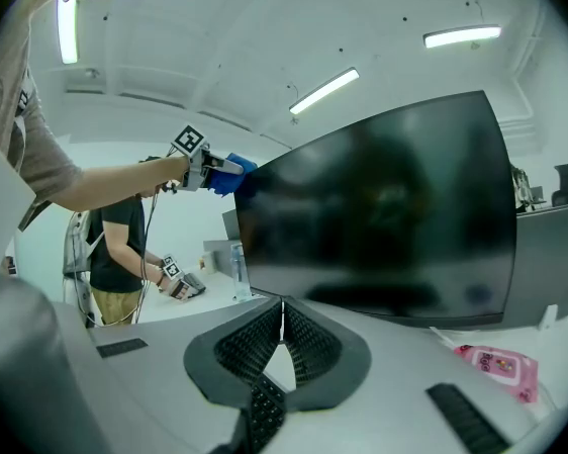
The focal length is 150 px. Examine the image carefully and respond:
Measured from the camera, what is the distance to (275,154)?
131.88 inches

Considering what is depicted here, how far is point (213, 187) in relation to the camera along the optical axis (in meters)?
0.39

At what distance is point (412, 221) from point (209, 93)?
10.358ft

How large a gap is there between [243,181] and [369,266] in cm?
37.0

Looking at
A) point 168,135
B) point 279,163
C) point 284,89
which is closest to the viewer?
point 279,163

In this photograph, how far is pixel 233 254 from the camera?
572 millimetres

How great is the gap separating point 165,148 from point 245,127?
1.67 m

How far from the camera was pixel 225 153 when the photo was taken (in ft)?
8.15

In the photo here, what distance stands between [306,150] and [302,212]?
0.12m

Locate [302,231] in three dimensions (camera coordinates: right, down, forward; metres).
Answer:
(0.038, 0.008, 0.310)

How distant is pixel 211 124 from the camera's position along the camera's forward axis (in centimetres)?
231.4

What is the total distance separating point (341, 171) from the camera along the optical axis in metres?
0.24

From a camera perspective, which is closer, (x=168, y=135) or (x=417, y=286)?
(x=417, y=286)

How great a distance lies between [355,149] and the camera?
219mm

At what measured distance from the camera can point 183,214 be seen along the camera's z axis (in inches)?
76.08

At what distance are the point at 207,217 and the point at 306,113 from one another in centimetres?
278.9

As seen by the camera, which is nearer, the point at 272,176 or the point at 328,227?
the point at 328,227

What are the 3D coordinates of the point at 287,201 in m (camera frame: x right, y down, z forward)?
(0.008, -0.054, 0.324)

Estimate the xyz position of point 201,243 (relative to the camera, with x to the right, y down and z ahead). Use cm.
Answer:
(-121.2, 24.7, 209.1)

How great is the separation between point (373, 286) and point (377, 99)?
3501 mm

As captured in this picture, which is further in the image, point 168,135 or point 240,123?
point 240,123

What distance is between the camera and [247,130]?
2843mm

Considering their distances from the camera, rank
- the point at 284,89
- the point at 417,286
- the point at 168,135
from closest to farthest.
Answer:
the point at 417,286
the point at 168,135
the point at 284,89
